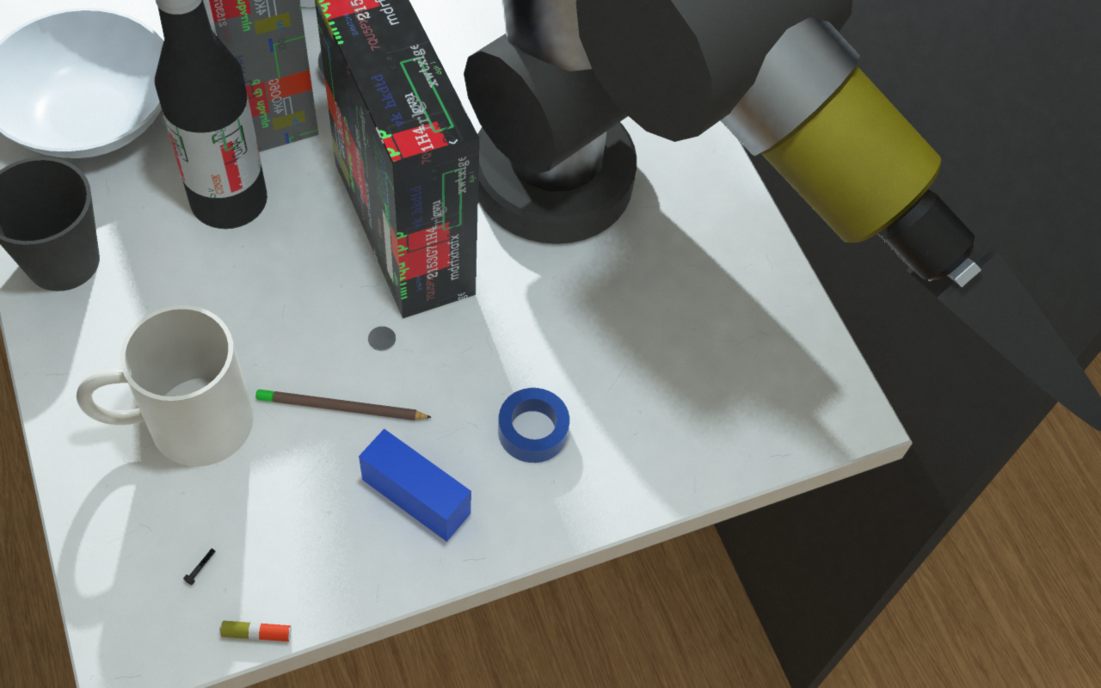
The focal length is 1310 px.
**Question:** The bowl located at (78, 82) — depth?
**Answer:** The depth is 107.1 cm.

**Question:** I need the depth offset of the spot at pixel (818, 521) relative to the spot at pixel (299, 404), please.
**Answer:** 47.7 cm behind.

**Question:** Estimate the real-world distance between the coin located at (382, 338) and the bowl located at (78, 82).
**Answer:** The distance is about 35.0 cm.

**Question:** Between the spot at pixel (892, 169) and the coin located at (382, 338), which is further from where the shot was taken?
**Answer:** My answer is the coin located at (382, 338).

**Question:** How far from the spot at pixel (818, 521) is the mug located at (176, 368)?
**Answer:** Close to 75.9 cm.

